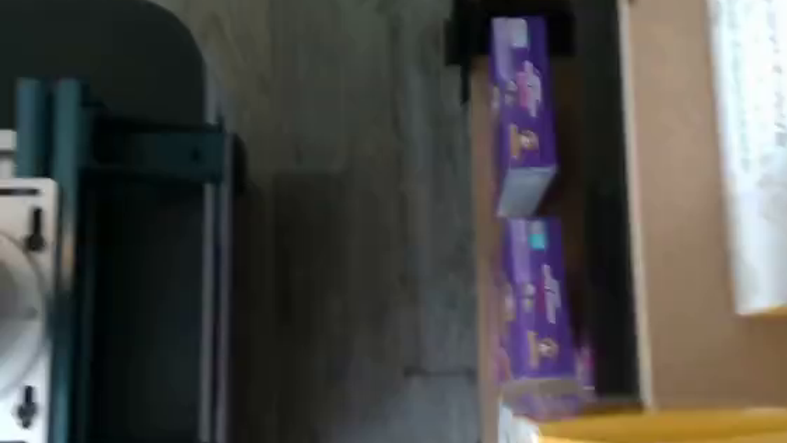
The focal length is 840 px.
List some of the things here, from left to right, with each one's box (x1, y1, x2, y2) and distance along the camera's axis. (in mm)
- purple box: [490, 17, 557, 217]; 747 mm
- purple box: [498, 219, 579, 387]; 721 mm

